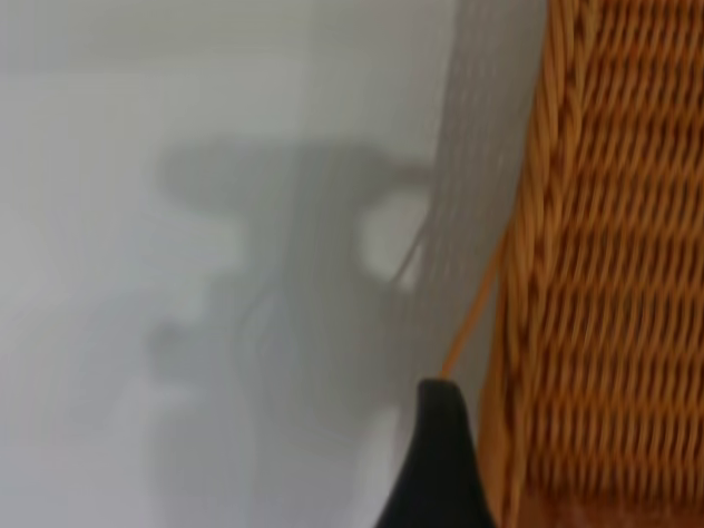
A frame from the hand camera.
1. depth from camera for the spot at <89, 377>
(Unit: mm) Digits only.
302
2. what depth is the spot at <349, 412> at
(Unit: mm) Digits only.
311
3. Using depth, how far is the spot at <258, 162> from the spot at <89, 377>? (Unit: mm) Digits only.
120
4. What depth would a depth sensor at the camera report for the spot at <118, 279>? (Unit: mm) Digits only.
303
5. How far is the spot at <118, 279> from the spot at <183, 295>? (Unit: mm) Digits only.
29
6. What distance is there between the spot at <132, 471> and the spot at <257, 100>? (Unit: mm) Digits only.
174
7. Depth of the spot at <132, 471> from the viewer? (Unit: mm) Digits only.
304
